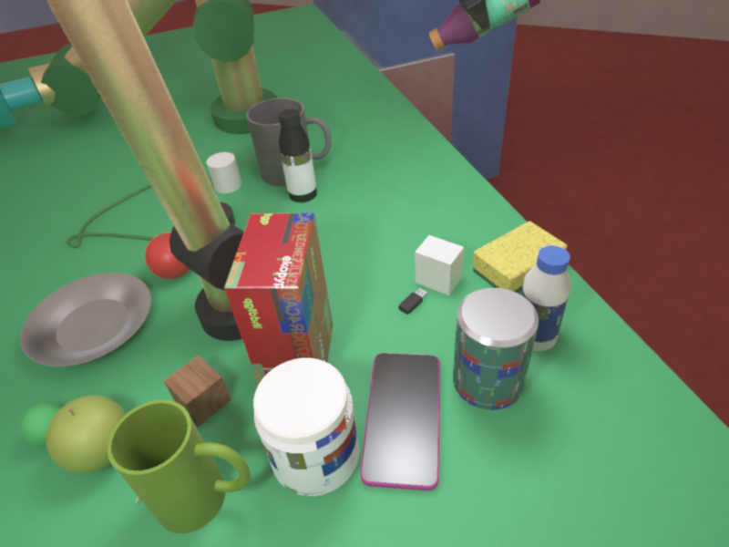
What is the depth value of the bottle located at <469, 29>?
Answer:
30.8 inches.
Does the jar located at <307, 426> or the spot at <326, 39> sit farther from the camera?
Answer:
The farther one is the spot at <326, 39>.
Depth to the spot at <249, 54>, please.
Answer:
The depth is 37.6 inches.
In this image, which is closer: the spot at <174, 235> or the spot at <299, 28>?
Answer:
The spot at <174, 235> is nearer.
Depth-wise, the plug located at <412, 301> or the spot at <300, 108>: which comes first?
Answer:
The plug located at <412, 301>, by the look of it.
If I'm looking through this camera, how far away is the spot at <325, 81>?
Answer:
About 45.4 inches from the camera.
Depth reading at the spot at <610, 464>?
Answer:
Close to 19.8 inches.
